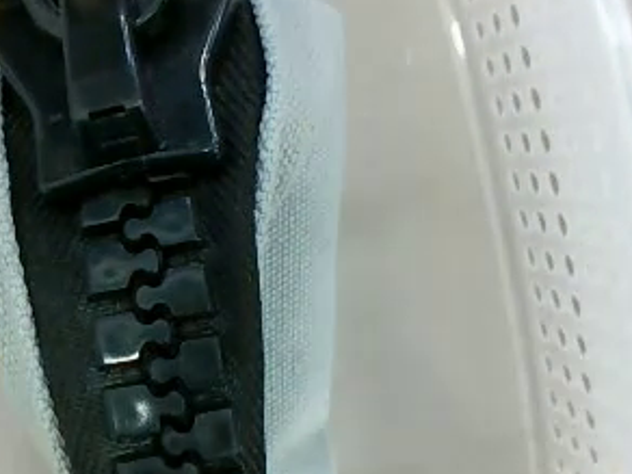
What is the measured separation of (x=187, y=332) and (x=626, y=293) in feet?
0.510

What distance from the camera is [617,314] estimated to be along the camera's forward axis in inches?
8.20

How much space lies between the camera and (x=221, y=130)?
8.7 centimetres

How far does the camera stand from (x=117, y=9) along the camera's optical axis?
0.084 m

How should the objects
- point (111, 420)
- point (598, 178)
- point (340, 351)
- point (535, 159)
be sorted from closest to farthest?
1. point (111, 420)
2. point (598, 178)
3. point (535, 159)
4. point (340, 351)

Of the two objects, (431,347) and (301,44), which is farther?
(431,347)

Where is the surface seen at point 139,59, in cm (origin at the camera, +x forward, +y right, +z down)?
(8.4, -1.9, -2.0)

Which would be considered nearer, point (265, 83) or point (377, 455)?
point (265, 83)

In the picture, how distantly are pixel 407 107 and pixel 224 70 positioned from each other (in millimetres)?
165

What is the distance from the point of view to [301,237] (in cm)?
10.4

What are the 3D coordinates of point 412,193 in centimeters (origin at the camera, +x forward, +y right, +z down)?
(25.1, 3.1, -1.4)

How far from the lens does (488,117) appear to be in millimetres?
247

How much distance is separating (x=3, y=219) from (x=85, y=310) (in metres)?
0.015

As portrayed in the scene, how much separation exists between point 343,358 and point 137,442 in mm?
173

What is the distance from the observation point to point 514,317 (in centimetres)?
25.9

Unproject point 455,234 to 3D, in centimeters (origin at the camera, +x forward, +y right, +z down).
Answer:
(25.4, 4.6, -0.1)

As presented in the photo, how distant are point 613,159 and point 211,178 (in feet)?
0.463

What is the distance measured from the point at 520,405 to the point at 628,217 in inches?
3.68

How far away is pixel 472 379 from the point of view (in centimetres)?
26.0

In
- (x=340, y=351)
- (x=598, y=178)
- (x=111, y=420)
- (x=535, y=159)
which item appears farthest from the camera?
(x=340, y=351)

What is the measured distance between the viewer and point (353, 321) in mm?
251

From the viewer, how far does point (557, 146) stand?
0.711 ft

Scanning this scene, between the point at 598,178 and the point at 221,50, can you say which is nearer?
the point at 221,50
